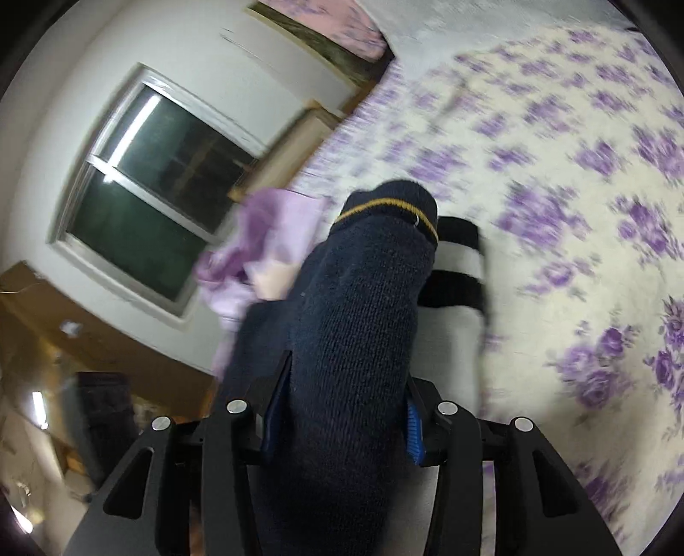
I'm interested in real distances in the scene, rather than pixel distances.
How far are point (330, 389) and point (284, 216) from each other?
1.775ft

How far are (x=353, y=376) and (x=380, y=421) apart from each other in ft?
0.058

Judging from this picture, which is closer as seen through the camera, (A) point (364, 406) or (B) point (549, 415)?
(A) point (364, 406)

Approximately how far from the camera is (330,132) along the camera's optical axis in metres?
1.175

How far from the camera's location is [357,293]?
9.6 cm

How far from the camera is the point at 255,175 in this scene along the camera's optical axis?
1.183 m

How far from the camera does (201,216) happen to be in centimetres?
129.1

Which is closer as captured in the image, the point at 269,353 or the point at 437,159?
the point at 269,353

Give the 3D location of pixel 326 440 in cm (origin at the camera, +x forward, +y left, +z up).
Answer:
(7.2, 0.6, -4.7)

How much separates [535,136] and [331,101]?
1.284 meters

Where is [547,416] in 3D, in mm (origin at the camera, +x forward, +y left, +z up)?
(104, -118, -74)

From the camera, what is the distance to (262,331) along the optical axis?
0.161m

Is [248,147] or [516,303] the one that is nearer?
[516,303]

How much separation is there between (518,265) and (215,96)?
1470 millimetres

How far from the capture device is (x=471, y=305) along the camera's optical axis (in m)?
0.134

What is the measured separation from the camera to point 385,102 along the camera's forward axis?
54.8 centimetres

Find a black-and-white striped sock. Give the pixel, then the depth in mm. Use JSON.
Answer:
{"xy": [457, 274], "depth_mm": 141}

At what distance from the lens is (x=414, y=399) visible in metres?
0.081
